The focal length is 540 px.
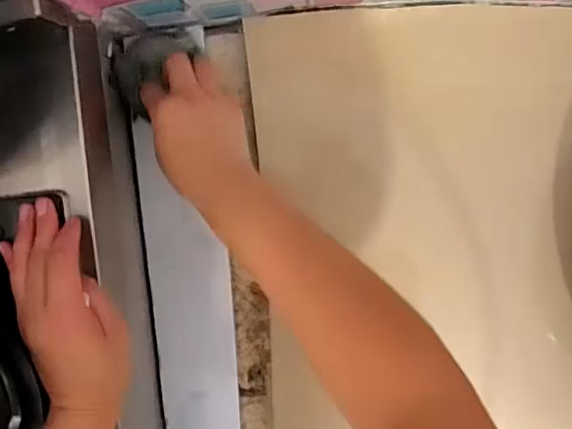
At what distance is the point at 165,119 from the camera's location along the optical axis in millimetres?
416

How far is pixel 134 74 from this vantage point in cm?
46.5

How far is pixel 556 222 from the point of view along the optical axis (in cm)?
50.3

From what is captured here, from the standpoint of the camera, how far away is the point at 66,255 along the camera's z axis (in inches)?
13.23

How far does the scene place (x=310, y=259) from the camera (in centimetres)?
37.0

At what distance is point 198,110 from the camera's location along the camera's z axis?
1.355 ft

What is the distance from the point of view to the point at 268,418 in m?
0.552

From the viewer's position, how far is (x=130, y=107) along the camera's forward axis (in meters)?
0.503

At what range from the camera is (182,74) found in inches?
17.80
